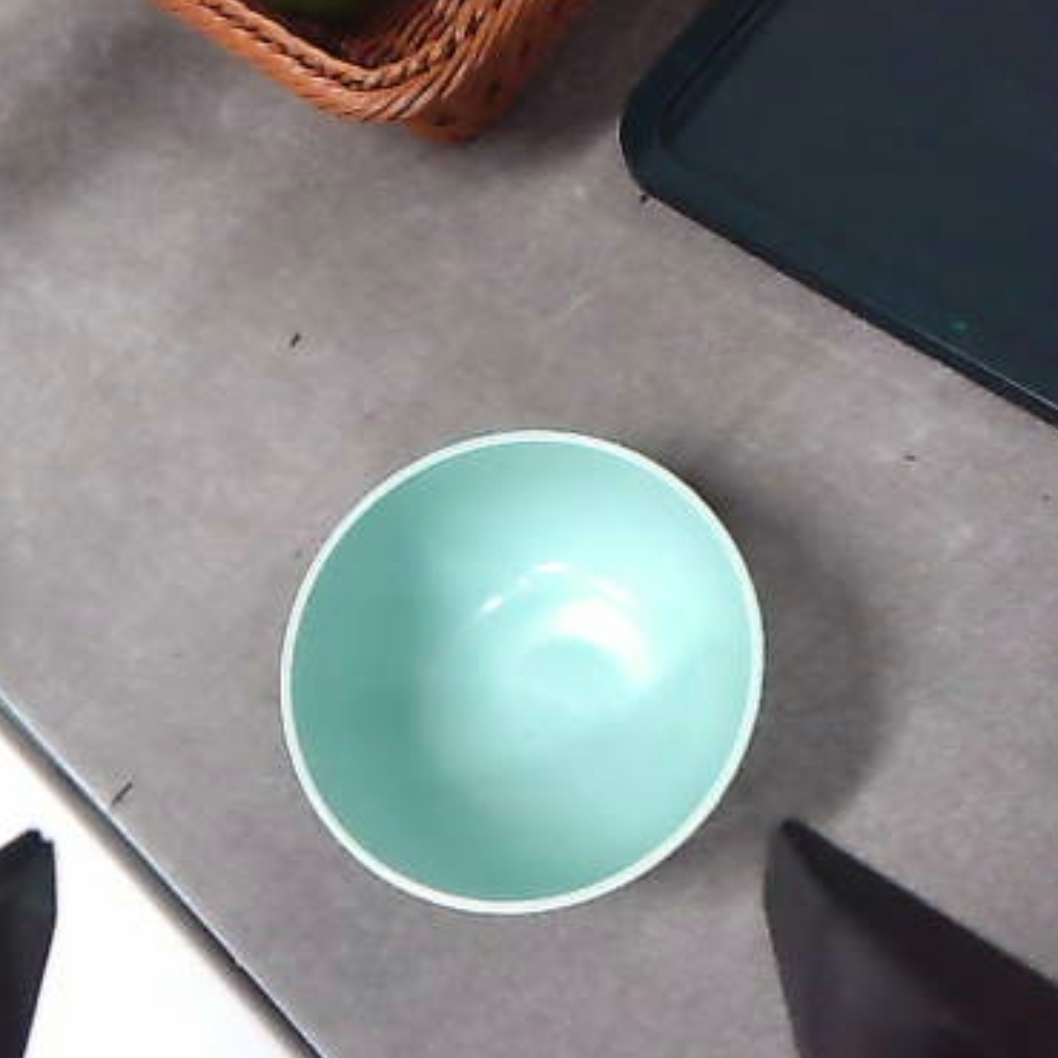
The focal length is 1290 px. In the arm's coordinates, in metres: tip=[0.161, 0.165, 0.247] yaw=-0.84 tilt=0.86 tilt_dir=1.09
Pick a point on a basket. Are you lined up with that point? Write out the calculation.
Basket: pixel (454, 47)
Going straight down, the gripper lands at: (755, 1039)
Gap right in the picture ~ -0.049 m
Gap up in the picture ~ 0.267 m
Picture right, in the arm's axes = (cos(yaw), sin(yaw)) = (cos(-0.84), sin(-0.84)) = (0.667, -0.745)
Picture up, in the arm's axes = (-sin(yaw), cos(yaw)) = (0.745, 0.667)
Move = gap right * picture right + gap up * picture up = -0.049 * (0.667, -0.745) + 0.267 * (0.745, 0.667) = (0.166, 0.215) m
Target = tip + move = (0.161, 0.165) + (0.166, 0.215) = (0.327, 0.380) m
Length of the move = sqrt(0.166**2 + 0.215**2) = 0.272 m
Lined up (within 0.02 m)? 0.272 >= 0.02, so no
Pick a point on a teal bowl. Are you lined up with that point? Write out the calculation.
Teal bowl: pixel (523, 663)
Going straight down, the gripper lands at: (755, 1039)
Gap right in the picture ~ -0.054 m
Gap up in the picture ~ 0.099 m
Picture right, in the arm's axes = (cos(yaw), sin(yaw)) = (cos(-0.84), sin(-0.84)) = (0.667, -0.745)
Picture up, in the arm's axes = (-sin(yaw), cos(yaw)) = (0.745, 0.667)
Move = gap right * picture right + gap up * picture up = -0.054 * (0.667, -0.745) + 0.099 * (0.745, 0.667) = (0.038, 0.106) m
Target = tip + move = (0.161, 0.165) + (0.038, 0.106) = (0.199, 0.271) m
Length of the move = sqrt(0.038**2 + 0.106**2) = 0.113 m
Lined up (within 0.02 m)? 0.113 >= 0.02, so no
